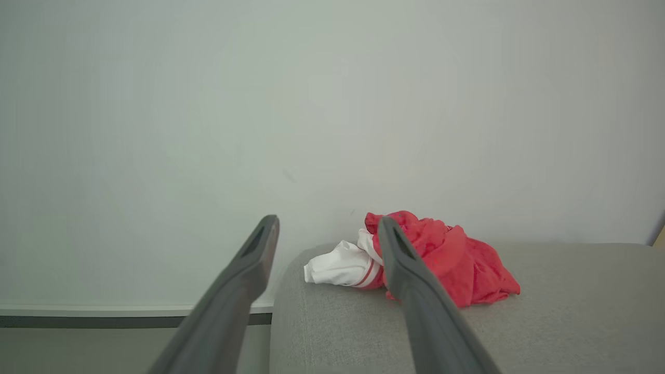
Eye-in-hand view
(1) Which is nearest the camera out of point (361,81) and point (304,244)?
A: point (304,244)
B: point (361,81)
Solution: B
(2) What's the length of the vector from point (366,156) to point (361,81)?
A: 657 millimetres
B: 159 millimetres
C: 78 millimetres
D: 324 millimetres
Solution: B
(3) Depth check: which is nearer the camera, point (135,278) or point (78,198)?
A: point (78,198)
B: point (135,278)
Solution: A
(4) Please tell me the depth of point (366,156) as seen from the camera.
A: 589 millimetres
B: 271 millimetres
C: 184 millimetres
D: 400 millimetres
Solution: A
